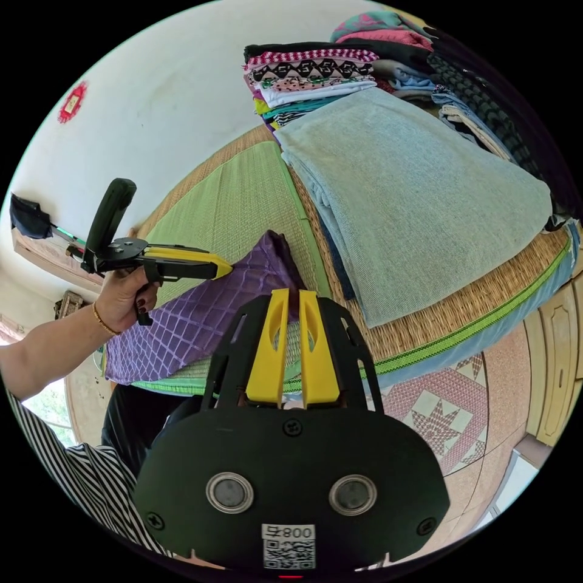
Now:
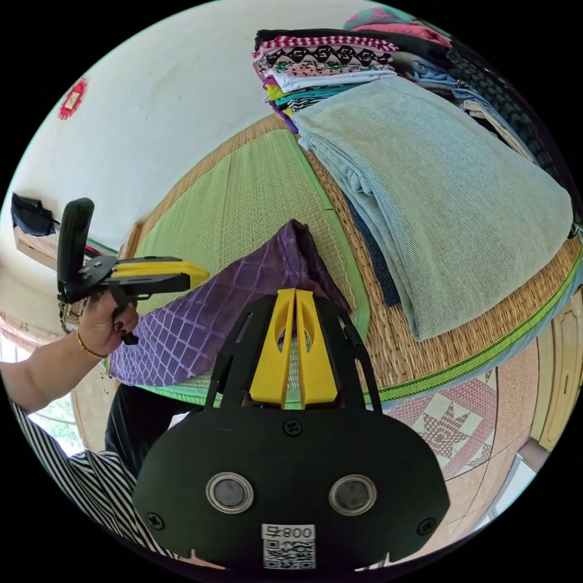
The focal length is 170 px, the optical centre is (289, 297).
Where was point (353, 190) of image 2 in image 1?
[318, 203]
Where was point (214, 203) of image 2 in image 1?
[206, 211]
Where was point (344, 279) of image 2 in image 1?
[312, 278]
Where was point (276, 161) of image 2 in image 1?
[262, 173]
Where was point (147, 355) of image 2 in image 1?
[144, 353]
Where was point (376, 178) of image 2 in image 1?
[331, 193]
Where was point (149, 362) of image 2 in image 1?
[146, 359]
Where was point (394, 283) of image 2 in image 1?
[349, 280]
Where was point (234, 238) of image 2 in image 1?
[223, 245]
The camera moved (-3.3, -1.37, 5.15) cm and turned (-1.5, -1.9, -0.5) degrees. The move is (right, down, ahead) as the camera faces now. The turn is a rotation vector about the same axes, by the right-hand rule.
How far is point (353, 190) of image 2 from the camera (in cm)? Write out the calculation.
In image 1: (318, 203)
Lens distortion: too large to triangulate
Depth by eye ≈ 20.7 cm
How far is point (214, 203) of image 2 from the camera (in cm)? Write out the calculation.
In image 1: (206, 211)
Lens distortion: too large to triangulate
Depth by eye ≈ 55.3 cm
